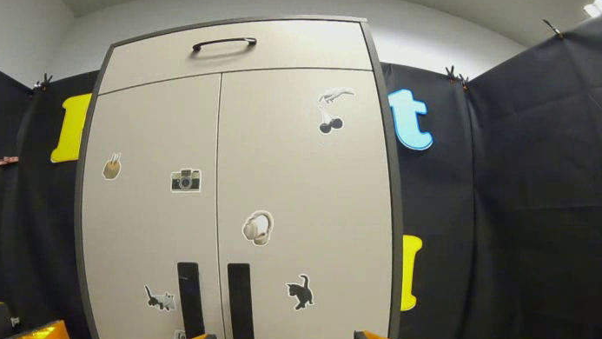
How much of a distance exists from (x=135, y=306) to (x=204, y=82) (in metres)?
0.44

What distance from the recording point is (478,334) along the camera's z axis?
630 mm

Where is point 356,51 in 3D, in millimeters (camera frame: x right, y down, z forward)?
(104, -251, 469)

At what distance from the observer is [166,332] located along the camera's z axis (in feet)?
1.08

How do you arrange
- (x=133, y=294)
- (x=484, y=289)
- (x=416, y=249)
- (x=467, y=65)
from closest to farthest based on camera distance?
1. (x=133, y=294)
2. (x=484, y=289)
3. (x=416, y=249)
4. (x=467, y=65)

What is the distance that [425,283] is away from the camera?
87.4cm

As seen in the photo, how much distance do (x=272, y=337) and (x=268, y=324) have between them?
2.6 cm

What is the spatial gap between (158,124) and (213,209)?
7.60 inches

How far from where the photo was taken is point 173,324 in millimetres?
332

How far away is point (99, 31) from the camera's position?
1137 mm

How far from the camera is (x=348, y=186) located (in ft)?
1.30

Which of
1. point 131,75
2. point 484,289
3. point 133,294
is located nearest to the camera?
point 133,294

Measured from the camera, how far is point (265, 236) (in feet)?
1.23

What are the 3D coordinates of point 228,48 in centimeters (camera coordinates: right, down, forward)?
(-12.7, -26.2, 46.4)

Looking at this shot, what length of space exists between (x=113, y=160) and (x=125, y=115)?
0.10 metres

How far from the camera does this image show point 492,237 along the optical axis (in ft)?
2.35

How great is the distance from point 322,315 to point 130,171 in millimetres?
395

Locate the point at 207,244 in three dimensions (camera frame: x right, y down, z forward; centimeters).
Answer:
(-13.5, 12.0, 36.7)

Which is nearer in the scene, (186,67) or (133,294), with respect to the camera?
(133,294)

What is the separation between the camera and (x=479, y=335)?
0.62m

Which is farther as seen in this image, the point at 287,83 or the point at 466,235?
the point at 466,235

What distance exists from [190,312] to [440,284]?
0.92 metres

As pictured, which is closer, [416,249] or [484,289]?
[484,289]
